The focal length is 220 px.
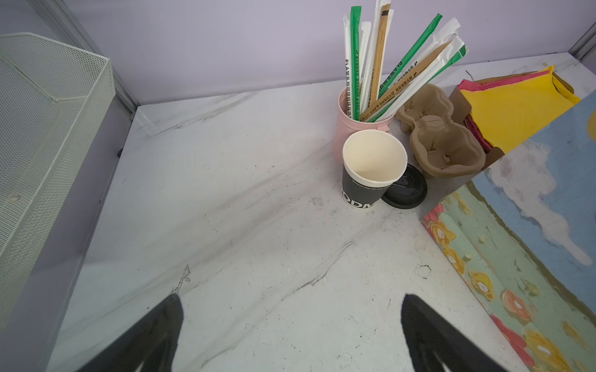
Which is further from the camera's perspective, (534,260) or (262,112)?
(262,112)

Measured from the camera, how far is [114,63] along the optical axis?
0.50 metres

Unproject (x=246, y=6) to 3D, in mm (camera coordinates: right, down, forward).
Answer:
(-103, -340, 436)

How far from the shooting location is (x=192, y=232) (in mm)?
382

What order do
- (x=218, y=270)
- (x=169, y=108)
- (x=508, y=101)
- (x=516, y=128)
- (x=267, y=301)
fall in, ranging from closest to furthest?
(x=267, y=301) < (x=218, y=270) < (x=516, y=128) < (x=508, y=101) < (x=169, y=108)

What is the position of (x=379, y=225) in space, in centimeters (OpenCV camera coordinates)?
(13.7, 6.3, 37.3)

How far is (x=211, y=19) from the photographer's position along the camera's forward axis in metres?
0.45

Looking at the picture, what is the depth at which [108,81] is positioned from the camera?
32.6 cm

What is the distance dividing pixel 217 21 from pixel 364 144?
393 mm

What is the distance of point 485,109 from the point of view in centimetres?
42.4

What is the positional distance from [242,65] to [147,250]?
43.1 centimetres

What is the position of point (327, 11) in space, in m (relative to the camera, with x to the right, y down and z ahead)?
(0.063, -0.344, 0.459)

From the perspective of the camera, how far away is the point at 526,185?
214 millimetres

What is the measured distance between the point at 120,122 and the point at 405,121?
0.65 m

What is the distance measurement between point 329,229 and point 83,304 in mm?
402

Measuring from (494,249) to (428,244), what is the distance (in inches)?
3.75

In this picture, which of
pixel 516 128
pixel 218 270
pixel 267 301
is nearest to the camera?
pixel 267 301

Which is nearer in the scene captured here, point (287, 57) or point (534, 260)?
point (534, 260)

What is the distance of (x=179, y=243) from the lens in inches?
14.72

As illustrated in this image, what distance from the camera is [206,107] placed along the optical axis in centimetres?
53.3

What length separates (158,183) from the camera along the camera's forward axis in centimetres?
43.4

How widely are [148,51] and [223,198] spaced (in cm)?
37.1

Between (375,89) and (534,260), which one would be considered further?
(375,89)
